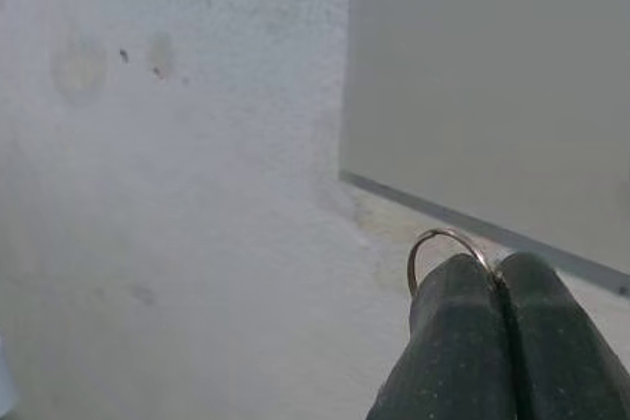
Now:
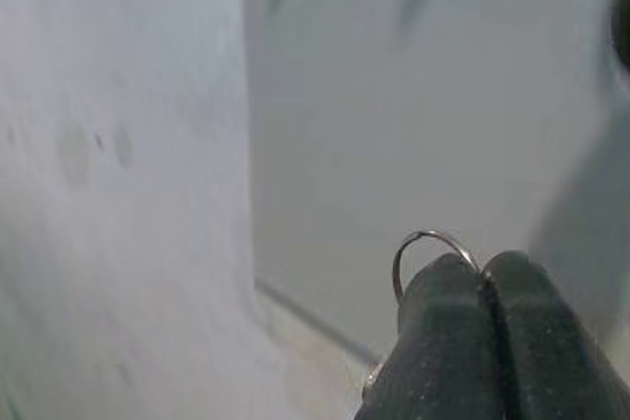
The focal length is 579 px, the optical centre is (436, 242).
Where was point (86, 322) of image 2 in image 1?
[83, 250]
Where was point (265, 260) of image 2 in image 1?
[356, 154]
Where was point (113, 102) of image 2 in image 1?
[148, 12]
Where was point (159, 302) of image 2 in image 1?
[200, 214]
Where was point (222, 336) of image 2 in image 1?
[289, 235]
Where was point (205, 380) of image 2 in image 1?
[261, 283]
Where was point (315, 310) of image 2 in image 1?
[417, 192]
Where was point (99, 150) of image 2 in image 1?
[120, 65]
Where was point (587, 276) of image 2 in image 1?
out of view
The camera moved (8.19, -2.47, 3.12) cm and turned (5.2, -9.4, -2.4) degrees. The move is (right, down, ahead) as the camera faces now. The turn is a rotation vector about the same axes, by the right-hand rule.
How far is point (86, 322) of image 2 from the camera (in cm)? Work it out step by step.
Same point in image 1: (83, 250)
Lens distortion: small
Corrected for the turn = (83, 250) rotated by (-5.2, 9.4, 2.4) degrees = (200, 288)
Disparity in x = 200 - 86 = 114 px
Pixels from centre = 200 - 436 = -236 px
Depth = (focal length * move right - pixels from centre * move ahead) / disparity = (579 * 8.19 - (-236) * 3.12) / 114 = (4742.01 - (-736.32)) / 114 = 5478.33 / 114 = 48.1 cm
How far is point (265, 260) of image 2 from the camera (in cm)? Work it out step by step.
Same point in image 1: (356, 154)
Lens distortion: small
Corrected for the turn = (356, 154) rotated by (-5.2, 9.4, 2.4) degrees = (454, 207)
Disparity in x = 454 - 265 = 189 px
Pixels from centre = 454 - 436 = 18 px
Depth = (focal length * move right - pixels from centre * move ahead) / disparity = (579 * 8.19 - 18 * 3.12) / 189 = (4742.01 - 56.16) / 189 = 4685.85 / 189 = 24.8 cm
